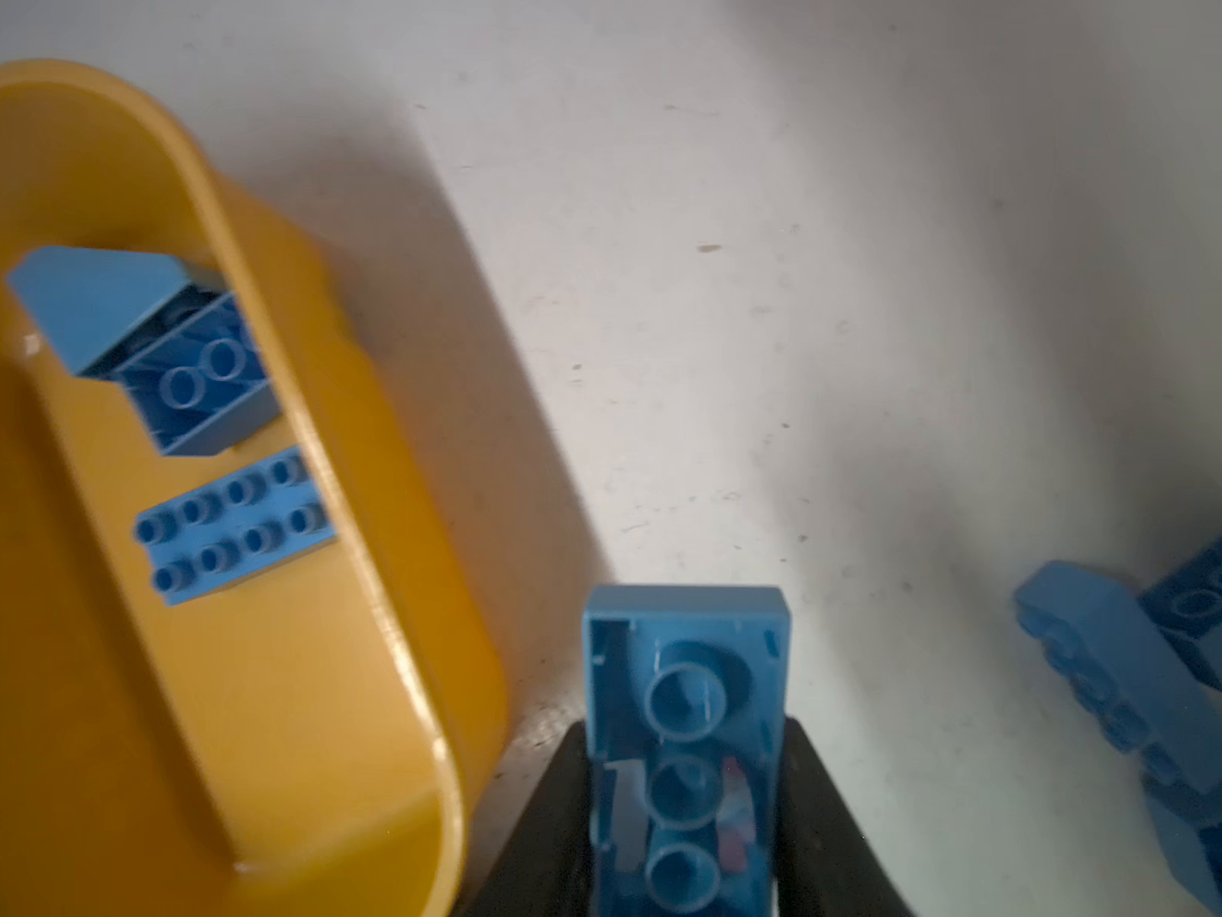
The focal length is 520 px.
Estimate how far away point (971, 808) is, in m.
0.187
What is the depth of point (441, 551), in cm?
18.0
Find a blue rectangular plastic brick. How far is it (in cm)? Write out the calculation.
Pixel: (683, 647)
Edges: (589, 751), (780, 751)
Span in the image = 780 − 589 = 191 px
Actual span ≈ 2.9 cm
Distance = focal length × actual span / span in the image = 520 × 2.9 / 191 = 7.9 cm
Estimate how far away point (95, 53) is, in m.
0.198
